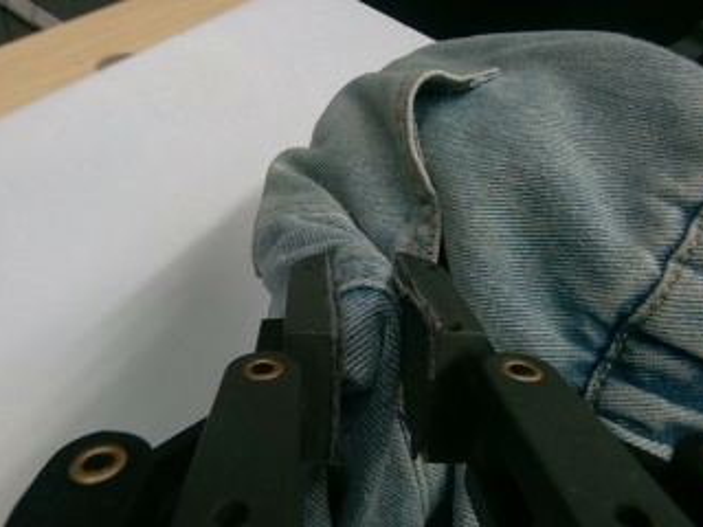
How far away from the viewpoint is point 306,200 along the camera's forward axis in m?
0.137

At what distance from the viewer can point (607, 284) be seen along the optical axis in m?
0.115

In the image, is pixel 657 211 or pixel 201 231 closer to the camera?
pixel 657 211

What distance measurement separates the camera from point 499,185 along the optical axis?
0.137m

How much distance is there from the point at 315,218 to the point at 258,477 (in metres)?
0.084

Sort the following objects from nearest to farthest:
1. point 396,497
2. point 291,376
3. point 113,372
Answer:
point 291,376
point 396,497
point 113,372

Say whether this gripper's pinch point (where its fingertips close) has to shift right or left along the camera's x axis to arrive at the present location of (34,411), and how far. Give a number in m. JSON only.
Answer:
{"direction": "left", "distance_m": 0.146}

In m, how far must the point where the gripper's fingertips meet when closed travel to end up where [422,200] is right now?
0.038

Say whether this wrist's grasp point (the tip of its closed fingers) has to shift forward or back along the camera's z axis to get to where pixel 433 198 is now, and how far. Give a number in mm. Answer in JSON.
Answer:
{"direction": "forward", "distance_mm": 22}

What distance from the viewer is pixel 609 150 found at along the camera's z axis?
5.28 inches

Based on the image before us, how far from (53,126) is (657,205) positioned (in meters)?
0.341

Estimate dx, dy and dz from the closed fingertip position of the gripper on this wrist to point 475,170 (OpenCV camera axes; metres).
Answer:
(0.034, -0.035, 0.027)

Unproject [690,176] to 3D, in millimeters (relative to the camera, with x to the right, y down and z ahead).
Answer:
(81, -21, 119)

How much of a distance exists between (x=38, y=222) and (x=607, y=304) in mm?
283

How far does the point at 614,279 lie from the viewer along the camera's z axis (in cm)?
11.4

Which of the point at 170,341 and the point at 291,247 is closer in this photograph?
the point at 291,247

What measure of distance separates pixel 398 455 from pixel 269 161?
0.913 ft

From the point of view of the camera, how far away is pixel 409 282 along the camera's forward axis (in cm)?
9.5

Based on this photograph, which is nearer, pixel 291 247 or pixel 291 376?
pixel 291 376

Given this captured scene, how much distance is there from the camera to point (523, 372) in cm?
7.4

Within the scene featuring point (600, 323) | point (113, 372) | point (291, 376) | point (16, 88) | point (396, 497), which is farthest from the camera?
point (16, 88)

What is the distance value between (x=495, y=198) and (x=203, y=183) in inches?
8.87

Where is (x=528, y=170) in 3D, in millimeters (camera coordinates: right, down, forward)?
(48, -26, 134)

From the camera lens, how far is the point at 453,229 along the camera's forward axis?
13.5 cm

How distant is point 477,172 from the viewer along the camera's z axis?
141 mm

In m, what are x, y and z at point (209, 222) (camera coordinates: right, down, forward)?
(-0.089, -0.025, 0.293)

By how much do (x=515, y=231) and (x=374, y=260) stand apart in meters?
0.048
